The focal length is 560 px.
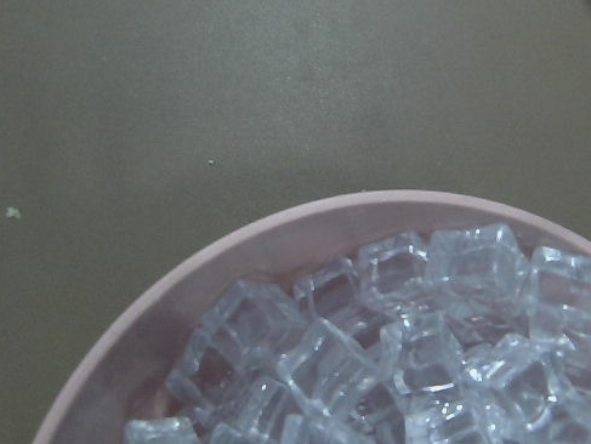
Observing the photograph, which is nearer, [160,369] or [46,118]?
[160,369]

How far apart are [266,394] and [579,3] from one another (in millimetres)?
262

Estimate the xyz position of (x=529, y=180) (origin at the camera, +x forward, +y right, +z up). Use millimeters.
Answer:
(267, 114, 20)

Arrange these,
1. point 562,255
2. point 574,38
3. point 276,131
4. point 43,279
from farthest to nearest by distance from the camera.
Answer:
point 574,38
point 276,131
point 43,279
point 562,255

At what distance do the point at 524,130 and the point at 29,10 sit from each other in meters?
0.242

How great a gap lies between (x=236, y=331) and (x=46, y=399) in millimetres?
102

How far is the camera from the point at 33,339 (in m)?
0.233

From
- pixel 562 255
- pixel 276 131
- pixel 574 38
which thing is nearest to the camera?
pixel 562 255

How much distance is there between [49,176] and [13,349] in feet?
0.242

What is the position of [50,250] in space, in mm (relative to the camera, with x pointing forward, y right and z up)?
(241, -103, -12)

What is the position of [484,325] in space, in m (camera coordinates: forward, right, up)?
(0.176, 0.060, -0.033)

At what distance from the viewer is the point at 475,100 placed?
0.900 ft

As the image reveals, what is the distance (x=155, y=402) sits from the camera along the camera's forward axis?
0.182m

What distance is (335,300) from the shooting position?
18.2cm

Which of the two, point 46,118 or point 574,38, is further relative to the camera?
point 574,38

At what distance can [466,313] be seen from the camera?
0.175 meters

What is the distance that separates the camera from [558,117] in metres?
0.276

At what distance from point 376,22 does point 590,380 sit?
0.632 ft

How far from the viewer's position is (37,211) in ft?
0.802

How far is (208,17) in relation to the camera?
0.892 feet

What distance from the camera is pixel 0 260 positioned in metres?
0.239

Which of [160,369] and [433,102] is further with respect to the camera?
[433,102]

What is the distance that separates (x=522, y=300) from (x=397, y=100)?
0.437 ft
